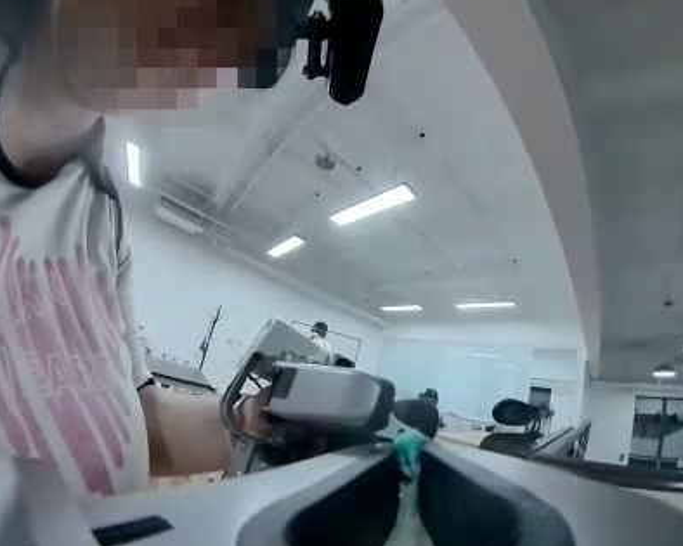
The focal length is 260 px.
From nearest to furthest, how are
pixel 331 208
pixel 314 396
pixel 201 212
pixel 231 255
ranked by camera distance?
pixel 314 396 → pixel 331 208 → pixel 201 212 → pixel 231 255

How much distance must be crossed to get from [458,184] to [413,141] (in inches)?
32.26

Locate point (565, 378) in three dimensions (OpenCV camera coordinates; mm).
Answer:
(3977, 1831, 3317)

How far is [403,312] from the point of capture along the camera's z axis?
648.6 centimetres

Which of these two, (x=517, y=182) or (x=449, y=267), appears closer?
(x=517, y=182)

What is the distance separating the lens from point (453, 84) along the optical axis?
1.999 m

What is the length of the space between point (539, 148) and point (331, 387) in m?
1.258

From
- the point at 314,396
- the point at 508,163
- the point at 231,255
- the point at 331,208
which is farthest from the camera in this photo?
the point at 231,255

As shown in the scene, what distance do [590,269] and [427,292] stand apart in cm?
470.8

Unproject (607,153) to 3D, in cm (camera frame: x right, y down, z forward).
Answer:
(241.8, -130.8, 163.9)

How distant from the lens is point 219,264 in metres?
6.064

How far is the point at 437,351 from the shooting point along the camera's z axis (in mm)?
5343

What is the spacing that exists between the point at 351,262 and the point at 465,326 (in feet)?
9.842

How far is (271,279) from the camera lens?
21.240ft

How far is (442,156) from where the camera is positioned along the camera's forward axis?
279.1cm

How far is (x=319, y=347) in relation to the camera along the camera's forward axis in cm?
22.7

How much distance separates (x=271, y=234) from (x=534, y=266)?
5.442 meters

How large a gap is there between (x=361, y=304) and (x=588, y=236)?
5.812 metres

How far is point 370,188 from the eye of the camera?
3675mm

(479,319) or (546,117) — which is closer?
(546,117)

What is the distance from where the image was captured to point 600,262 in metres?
2.772

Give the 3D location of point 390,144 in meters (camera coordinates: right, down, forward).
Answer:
(0.513, -1.498, 2.919)

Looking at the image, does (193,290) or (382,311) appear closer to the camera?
(193,290)
